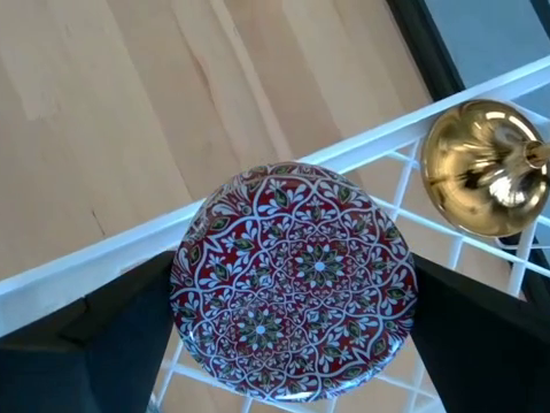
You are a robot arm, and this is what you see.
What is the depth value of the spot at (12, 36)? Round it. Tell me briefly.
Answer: 29cm.
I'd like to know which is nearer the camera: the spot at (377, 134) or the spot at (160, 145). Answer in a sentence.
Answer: That's the spot at (377, 134).
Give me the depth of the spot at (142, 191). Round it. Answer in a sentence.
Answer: The camera is 29cm from the spot at (142, 191).
